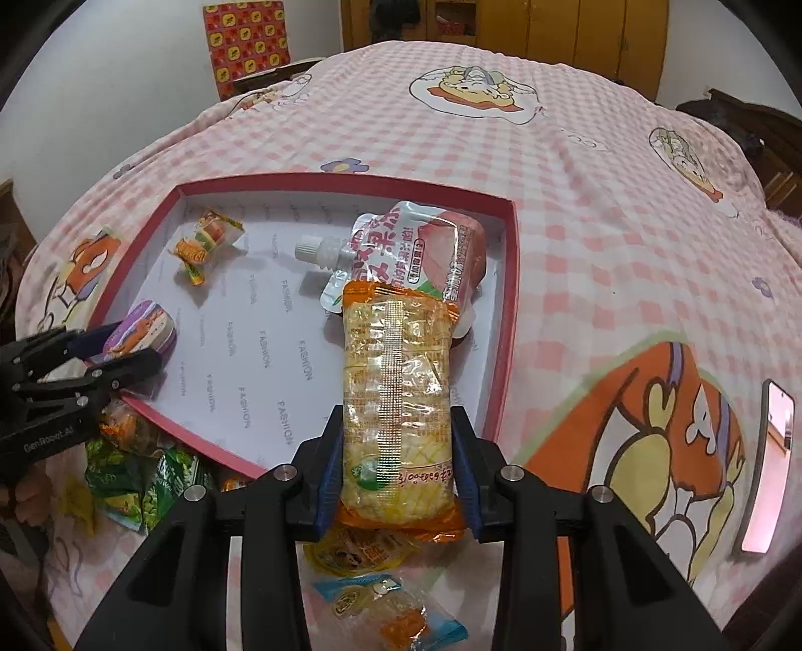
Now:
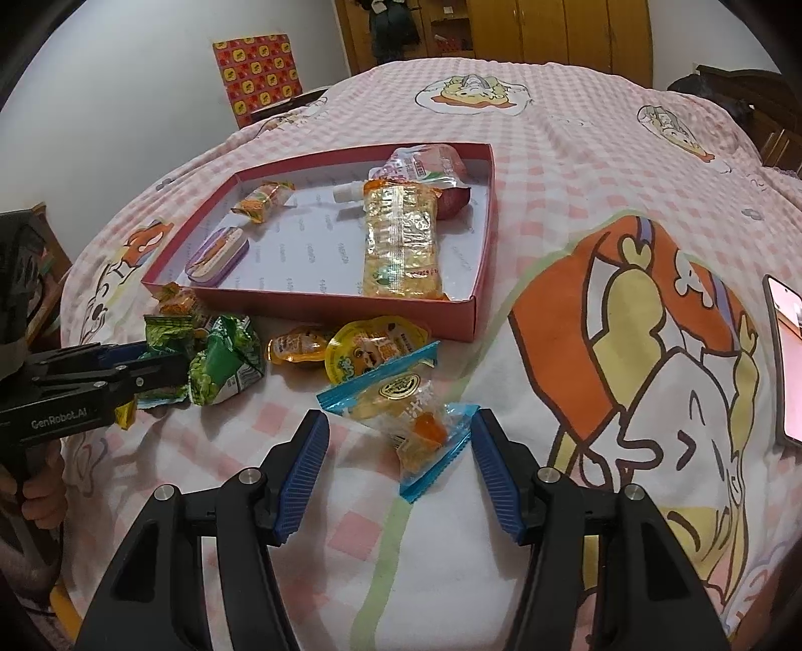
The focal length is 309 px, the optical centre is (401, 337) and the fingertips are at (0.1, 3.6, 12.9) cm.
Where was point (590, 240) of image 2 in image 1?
[614, 379]
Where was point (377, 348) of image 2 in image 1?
[362, 551]
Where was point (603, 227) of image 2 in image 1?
[631, 356]
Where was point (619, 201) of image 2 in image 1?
[655, 311]
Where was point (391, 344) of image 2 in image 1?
[378, 547]
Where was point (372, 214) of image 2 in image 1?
[354, 353]
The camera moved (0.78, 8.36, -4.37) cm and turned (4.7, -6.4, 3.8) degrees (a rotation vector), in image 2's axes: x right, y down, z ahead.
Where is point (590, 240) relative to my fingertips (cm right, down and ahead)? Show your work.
Match in image 1: (614, 379)
Lens distortion: too large to triangulate
Depth ≈ 15.9 cm
Right of the camera ≈ 11.7 cm
Down from the camera ≈ -6.0 cm
From the fingertips = (right, down, depth) - fingertips = (11.7, -6.0, 15.9) - (0.1, 3.6, 12.9) = (11.6, -9.6, 3.0) cm
Between the fingers? no
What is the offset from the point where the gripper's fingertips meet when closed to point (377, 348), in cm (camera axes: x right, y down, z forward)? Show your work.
Match in image 1: (362, 551)
Lens distortion: too large to triangulate
Depth ≈ 13.9 cm
Right of the camera = (x - centre x) · depth / focal length = (377 - 401) · 13.9 / 309 = -1.1 cm
Down from the camera = (y - centre y) · depth / focal length = (348 - 337) · 13.9 / 309 = 0.5 cm
From the fingertips = (right, down, depth) - fingertips = (-1.1, 0.5, 13.9) - (0.1, 3.6, 12.9) = (-1.2, -3.1, 1.0) cm
Between the fingers? no
